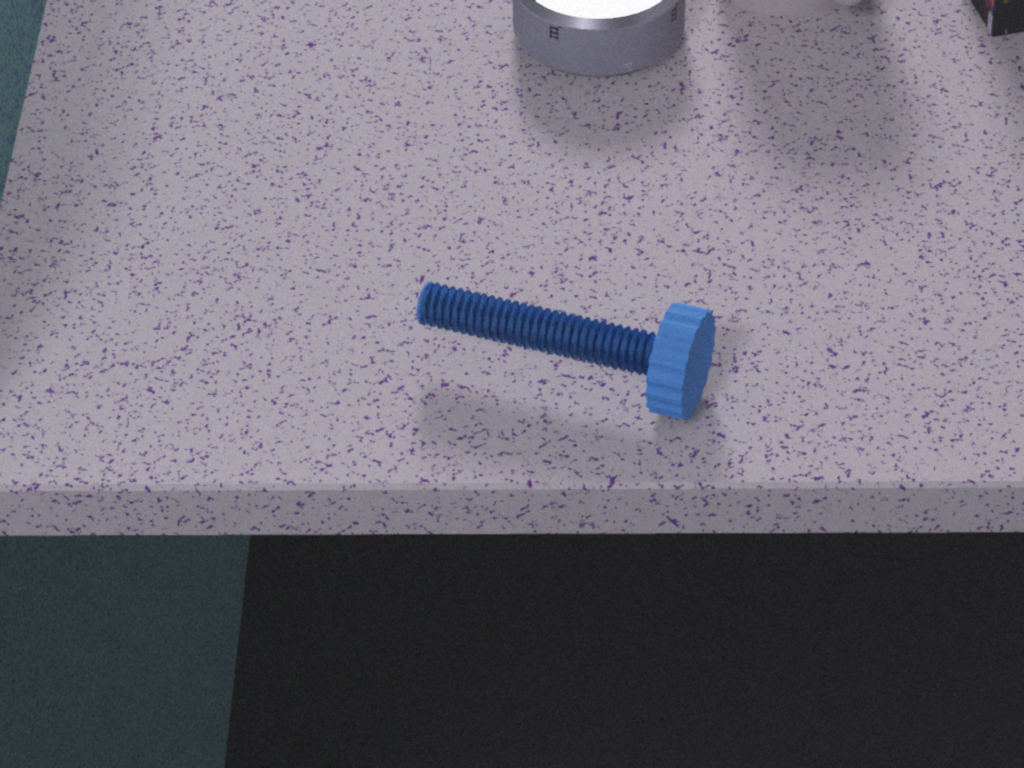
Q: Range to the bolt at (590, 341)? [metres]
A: I'd estimate 1.29 meters.
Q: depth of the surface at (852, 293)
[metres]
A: Roughly 1.35 meters.
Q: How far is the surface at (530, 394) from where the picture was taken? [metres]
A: About 1.30 meters from the camera.
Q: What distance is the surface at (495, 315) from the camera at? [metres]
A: Maybe 1.30 meters.
